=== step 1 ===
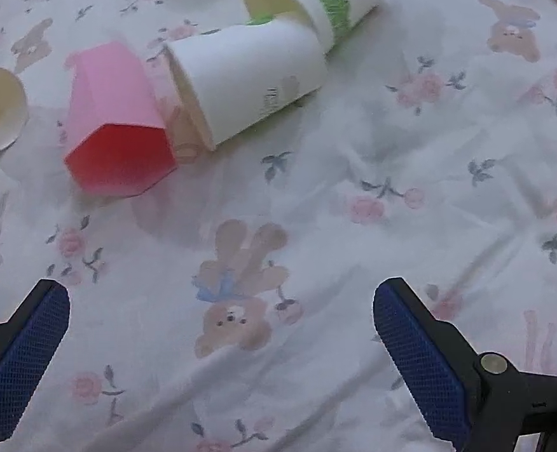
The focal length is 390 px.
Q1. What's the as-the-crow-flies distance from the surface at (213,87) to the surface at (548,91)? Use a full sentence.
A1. Between the surface at (213,87) and the surface at (548,91), the distance is 22.3 cm.

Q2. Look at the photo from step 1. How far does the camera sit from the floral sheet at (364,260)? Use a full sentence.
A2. The floral sheet at (364,260) has a depth from the camera of 20.9 cm.

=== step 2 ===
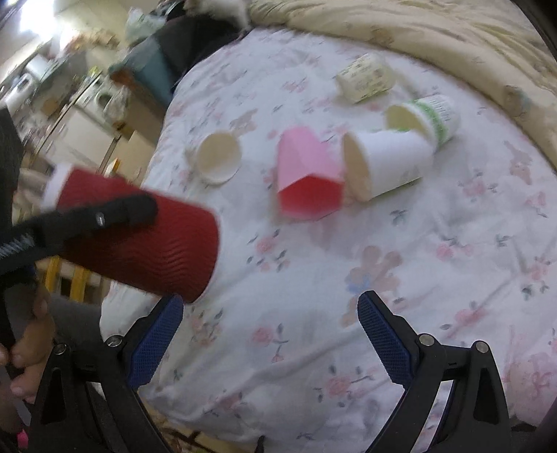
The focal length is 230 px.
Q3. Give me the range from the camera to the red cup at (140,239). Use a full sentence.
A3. The red cup at (140,239) lies at roughly 11.7 cm from the camera.

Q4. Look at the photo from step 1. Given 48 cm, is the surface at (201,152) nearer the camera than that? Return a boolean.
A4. True

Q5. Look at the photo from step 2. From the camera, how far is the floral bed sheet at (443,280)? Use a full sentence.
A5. The floral bed sheet at (443,280) appears at a camera distance of 16.1 cm.

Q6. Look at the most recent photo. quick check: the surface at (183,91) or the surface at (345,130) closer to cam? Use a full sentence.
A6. Between the surface at (183,91) and the surface at (345,130), the lens is nearest to the surface at (345,130).

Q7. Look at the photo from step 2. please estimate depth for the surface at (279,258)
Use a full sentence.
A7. Judging by eye, the surface at (279,258) is 23.5 cm from the camera.

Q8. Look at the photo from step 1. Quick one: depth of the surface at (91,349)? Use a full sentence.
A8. From the lens, the surface at (91,349) is about 21.3 cm away.

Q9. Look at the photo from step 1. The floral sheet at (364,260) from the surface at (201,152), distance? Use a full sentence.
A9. distance from the floral sheet at (364,260) to the surface at (201,152) is roughly 12.1 cm

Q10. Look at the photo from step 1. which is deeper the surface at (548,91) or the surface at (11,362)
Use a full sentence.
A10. Of the surface at (548,91) and the surface at (11,362), the one sitting further away is the surface at (548,91).

